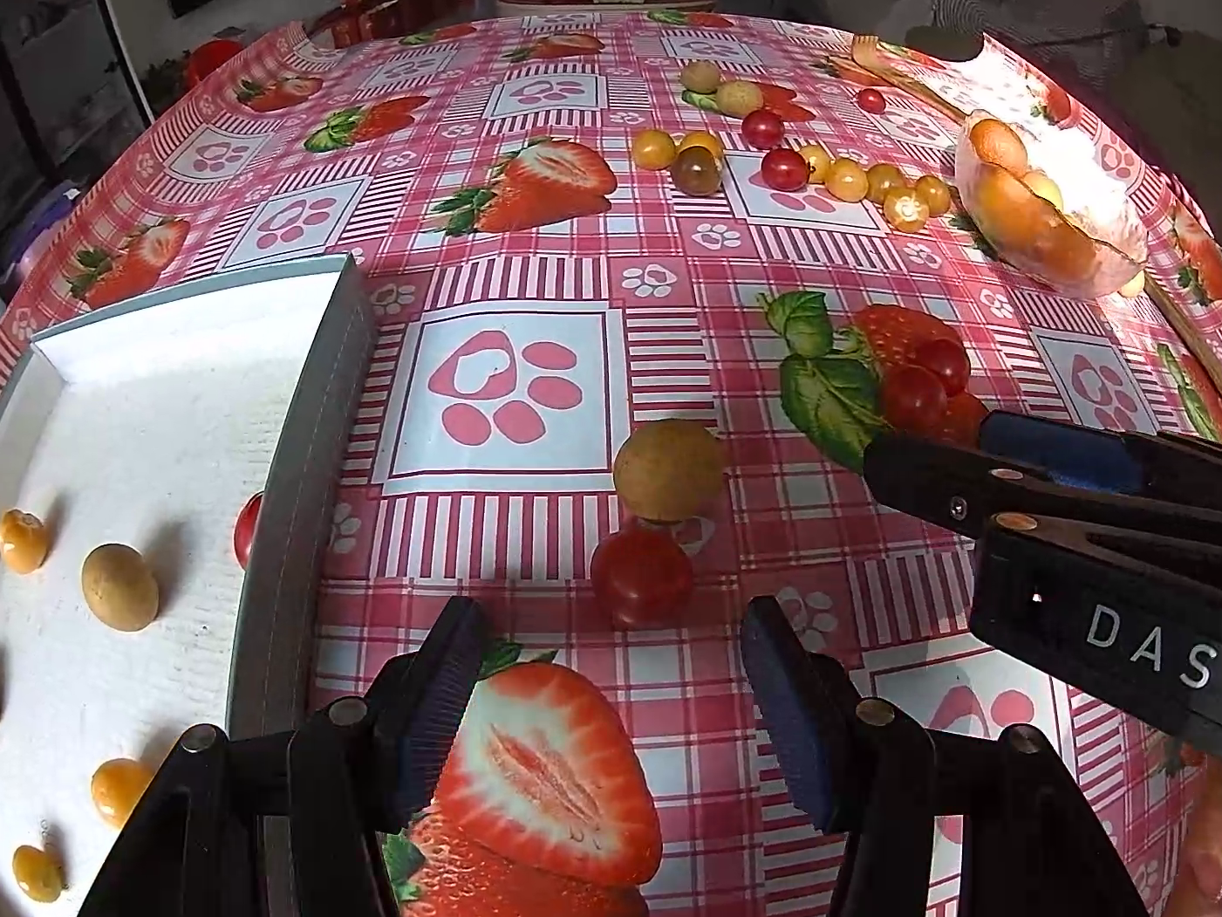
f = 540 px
Question: Can I get the width of the dark red tomato @ [643, 578]? Roughly is fine. Reply in plain English.
Answer: Around 2 cm, I'd say.

Question: How far does the camera sit from the white tray @ [246, 400]? Roughly is fine. Reply in plain English.
Answer: 16 cm.

Question: From where this photo was taken, how far away is the yellow fruit @ [667, 471]? Roughly is fine. Reply in plain English.
Answer: 12 cm from the camera.

Question: open gripper how much for the yellow fruit @ [667, 471]? Roughly is fine. Reply in plain English.
Answer: 3 cm

Question: What's the camera depth reading for the red cherry tomato @ [910, 396]? Roughly is fine. Reply in plain English.
Answer: I'd estimate 14 cm.

